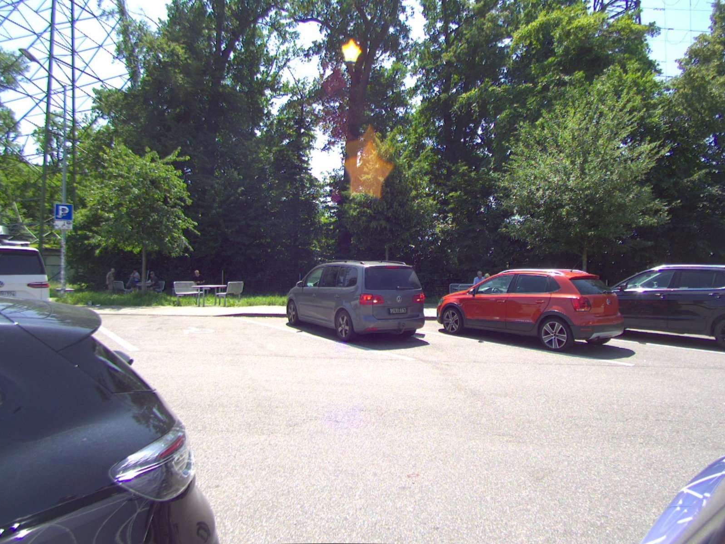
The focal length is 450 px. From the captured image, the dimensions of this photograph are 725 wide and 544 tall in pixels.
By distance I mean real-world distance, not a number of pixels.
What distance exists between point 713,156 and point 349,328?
73.6 ft

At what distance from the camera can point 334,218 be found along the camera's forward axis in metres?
31.1

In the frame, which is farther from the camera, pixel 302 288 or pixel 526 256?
pixel 526 256

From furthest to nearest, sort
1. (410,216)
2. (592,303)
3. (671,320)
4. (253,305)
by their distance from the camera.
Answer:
(410,216)
(253,305)
(671,320)
(592,303)

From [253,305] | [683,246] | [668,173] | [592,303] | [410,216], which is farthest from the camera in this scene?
[683,246]

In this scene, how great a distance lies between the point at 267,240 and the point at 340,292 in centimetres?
2377

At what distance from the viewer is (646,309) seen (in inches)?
390

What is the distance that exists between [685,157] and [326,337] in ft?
70.7

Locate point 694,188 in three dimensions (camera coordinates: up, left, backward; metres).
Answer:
(3.52, -14.43, -20.51)

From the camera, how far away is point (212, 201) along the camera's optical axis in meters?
26.9

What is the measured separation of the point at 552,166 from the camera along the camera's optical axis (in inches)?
739

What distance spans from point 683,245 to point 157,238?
25778mm

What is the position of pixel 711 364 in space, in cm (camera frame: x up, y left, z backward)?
(-139, -546, -743)

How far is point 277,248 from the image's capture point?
28.3 meters

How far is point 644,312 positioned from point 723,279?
1459 millimetres

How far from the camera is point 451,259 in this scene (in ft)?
84.8

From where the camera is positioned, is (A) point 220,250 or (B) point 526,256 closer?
(B) point 526,256

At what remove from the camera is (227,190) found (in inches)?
997

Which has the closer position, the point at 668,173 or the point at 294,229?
the point at 668,173

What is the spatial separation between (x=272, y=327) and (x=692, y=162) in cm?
2161

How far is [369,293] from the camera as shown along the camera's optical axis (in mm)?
8716

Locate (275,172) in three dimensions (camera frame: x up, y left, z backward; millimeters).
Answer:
(5688, 5202, -26530)

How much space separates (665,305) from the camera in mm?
9789
